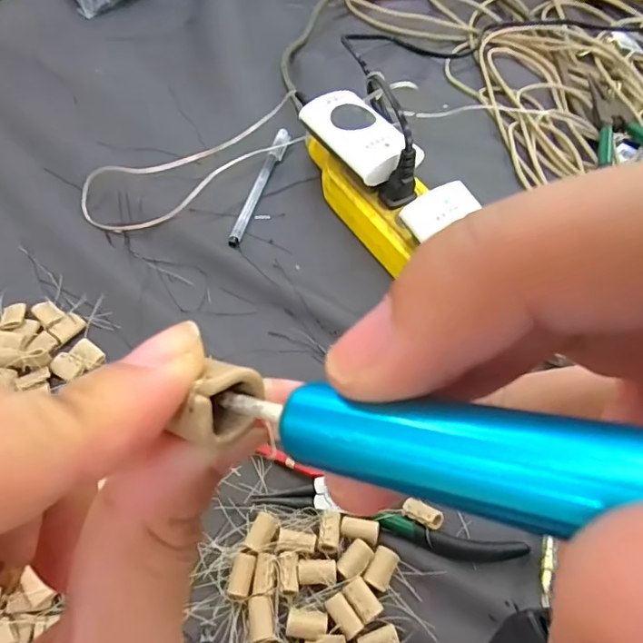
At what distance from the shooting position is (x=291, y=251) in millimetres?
407

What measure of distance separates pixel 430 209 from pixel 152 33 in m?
0.404

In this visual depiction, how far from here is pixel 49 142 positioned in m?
0.462

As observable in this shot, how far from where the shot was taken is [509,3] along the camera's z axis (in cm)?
60.8

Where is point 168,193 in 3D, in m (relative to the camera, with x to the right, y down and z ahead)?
(-0.121, -0.101, 0.419)

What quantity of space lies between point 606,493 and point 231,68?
55.3 cm

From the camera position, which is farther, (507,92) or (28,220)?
(507,92)

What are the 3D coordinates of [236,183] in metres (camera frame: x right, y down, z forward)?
(-0.070, -0.113, 0.432)

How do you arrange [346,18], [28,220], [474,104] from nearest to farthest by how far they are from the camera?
[28,220] < [474,104] < [346,18]

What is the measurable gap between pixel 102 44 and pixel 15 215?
249 mm

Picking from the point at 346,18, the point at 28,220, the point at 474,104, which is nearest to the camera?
the point at 28,220

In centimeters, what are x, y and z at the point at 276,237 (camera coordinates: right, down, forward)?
(-3.5, -6.6, 41.3)

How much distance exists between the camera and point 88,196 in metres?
0.418

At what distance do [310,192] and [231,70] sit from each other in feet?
0.616

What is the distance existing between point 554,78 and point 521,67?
41mm

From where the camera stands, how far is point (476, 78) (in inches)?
21.28

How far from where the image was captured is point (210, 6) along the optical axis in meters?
0.588

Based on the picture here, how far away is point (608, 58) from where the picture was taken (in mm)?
539

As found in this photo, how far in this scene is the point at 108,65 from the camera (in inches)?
20.87

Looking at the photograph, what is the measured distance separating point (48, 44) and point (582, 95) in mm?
536

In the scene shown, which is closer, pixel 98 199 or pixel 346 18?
pixel 98 199

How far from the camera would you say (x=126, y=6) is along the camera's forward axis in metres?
0.583

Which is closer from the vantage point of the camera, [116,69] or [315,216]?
[315,216]
